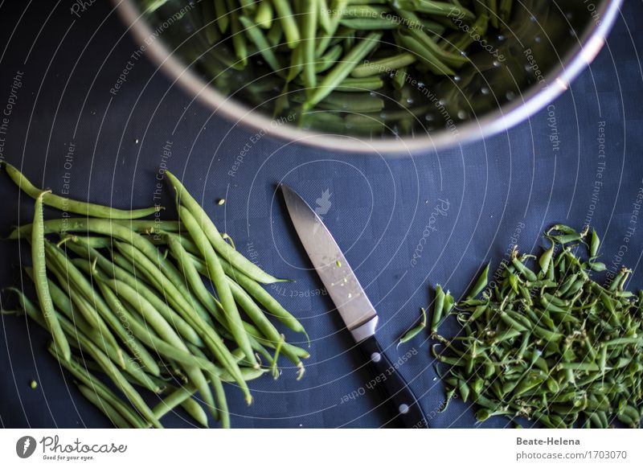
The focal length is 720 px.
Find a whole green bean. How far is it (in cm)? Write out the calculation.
Pixel: (43, 281)
Edge pixels: (36, 197), (65, 359)
Size in pixels = sqrt((65 - 36)^2 + (359 - 197)^2) = 165 px
Real size: about 10.5 cm
Distance = focal length * real size / size in pixels = 720 * 10.5 / 165 = 45.8 cm
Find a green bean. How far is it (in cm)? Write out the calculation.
Pixel: (96, 224)
Edge pixels: (5, 239), (178, 224)
Size in pixels = sqrt((178 - 5)^2 + (239 - 224)^2) = 174 px
Real size: about 11.3 cm
Distance = focal length * real size / size in pixels = 720 * 11.3 / 174 = 46.8 cm
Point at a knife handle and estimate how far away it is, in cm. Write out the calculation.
Pixel: (393, 385)
Edge pixels: (365, 338), (419, 428)
Size in pixels = sqrt((419 - 365)^2 + (428 - 338)^2) = 105 px
Real size: about 7.0 cm
Distance = focal length * real size / size in pixels = 720 * 7.0 / 105 = 48.0 cm
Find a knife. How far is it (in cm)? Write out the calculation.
Pixel: (352, 306)
Edge pixels: (282, 183), (417, 427)
Size in pixels = sqrt((417 - 282)^2 + (427 - 183)^2) = 279 px
Real size: about 18.7 cm
Distance = focal length * real size / size in pixels = 720 * 18.7 / 279 = 48.3 cm
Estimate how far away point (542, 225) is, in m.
0.503
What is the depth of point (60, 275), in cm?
46.0
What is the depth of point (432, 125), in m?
0.500
